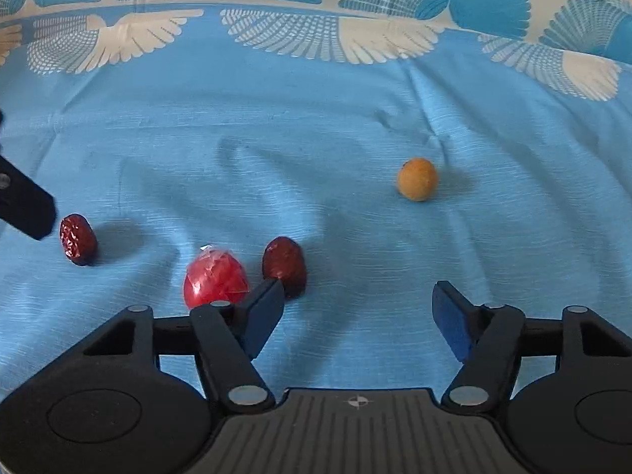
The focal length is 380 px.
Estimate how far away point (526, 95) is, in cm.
34.4
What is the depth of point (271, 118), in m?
0.260
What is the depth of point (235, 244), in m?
0.183
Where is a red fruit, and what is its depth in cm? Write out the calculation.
Location: (283, 260)
Opposite edges: (262, 267), (306, 267)
Size in pixels = 306 - 262 = 44 px
Physical size ≈ 2.0 cm
Depth = focal length × physical size / size in pixels = 380 × 2.0 / 44 = 17.3 cm
